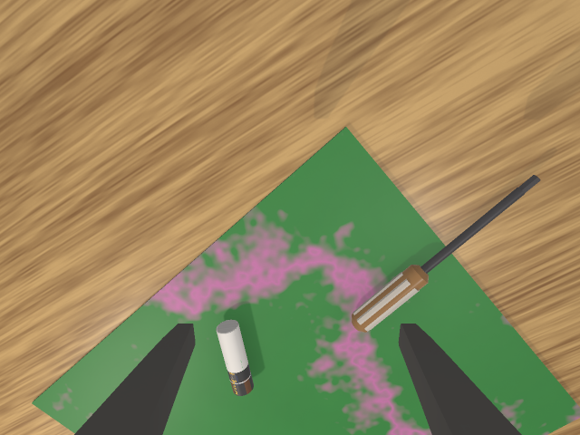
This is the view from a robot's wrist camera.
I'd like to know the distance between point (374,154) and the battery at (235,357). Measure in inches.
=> 5.9
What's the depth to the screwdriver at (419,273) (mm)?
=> 210
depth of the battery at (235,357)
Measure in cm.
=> 23.2
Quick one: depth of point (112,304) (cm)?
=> 23.9
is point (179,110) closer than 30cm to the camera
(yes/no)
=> Yes
